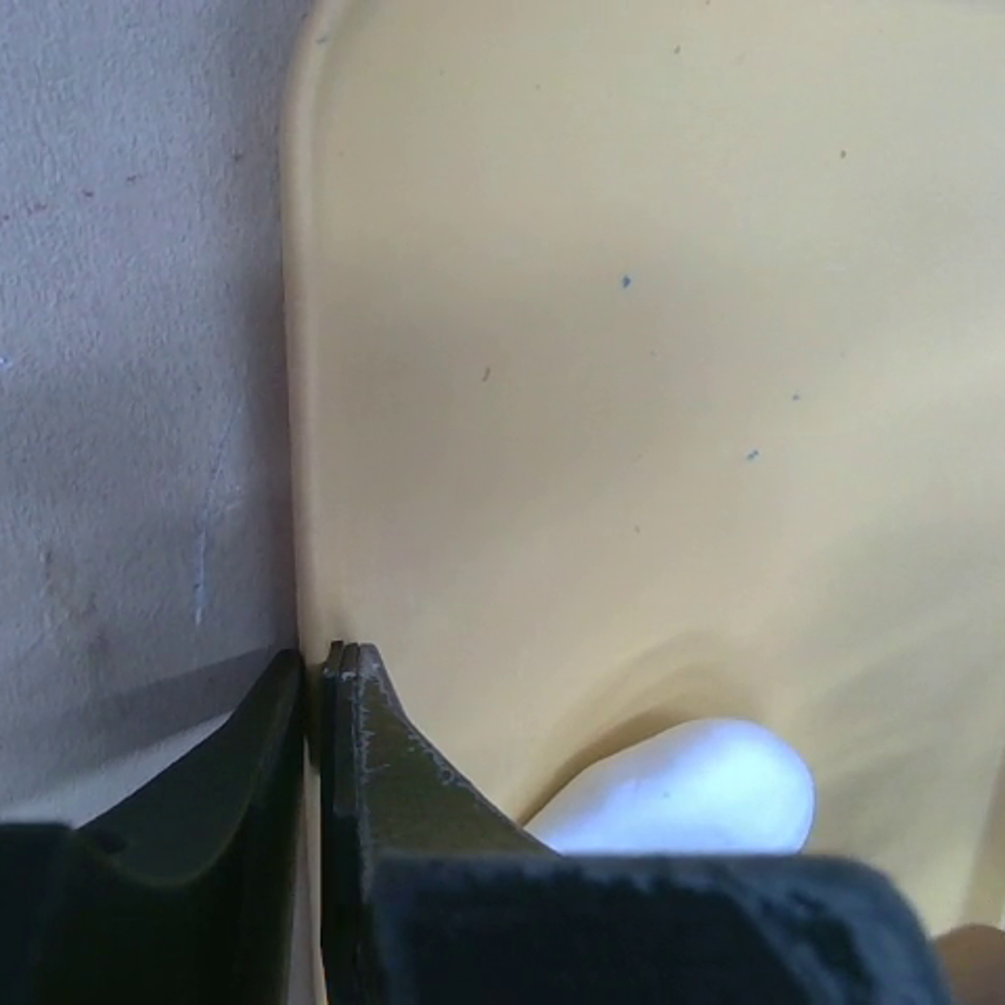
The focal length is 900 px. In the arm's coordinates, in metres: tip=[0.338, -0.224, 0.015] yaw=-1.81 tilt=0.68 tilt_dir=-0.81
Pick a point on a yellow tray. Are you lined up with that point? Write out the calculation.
Yellow tray: pixel (744, 266)
Where the gripper would land if lowered straight down: (323, 649)
Gap right in the image ≈ 0.083 m
Gap up in the image ≈ 0.062 m
Image right, in the arm's axes = (cos(yaw), sin(yaw)) = (cos(-1.81), sin(-1.81)) = (-0.237, -0.972)
Image up, in the arm's axes = (-sin(yaw), cos(yaw)) = (0.972, -0.237)
Move = gap right · image right + gap up · image up = 0.083 · (-0.237, -0.972) + 0.062 · (0.972, -0.237) = (0.041, -0.095) m
Goal = tip + move = (0.338, -0.224) + (0.041, -0.095) = (0.379, -0.319) m
Length of the move = √(0.041² + (-0.095)²) = 0.103 m
Lined up (within 0.02 m)? 0.103 ≥ 0.02, so no
